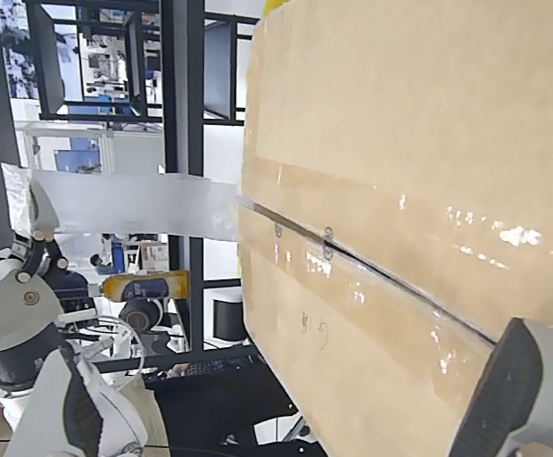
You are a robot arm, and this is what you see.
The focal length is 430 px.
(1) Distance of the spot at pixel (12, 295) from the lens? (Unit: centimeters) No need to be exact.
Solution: 32 centimeters
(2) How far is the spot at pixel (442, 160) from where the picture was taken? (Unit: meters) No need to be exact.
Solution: 0.13 meters
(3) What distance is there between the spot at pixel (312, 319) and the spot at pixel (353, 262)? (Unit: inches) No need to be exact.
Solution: 2 inches
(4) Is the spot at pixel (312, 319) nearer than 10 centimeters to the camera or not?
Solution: No
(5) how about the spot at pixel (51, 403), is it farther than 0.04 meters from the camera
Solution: Yes
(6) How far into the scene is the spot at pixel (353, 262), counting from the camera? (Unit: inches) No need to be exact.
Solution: 7 inches
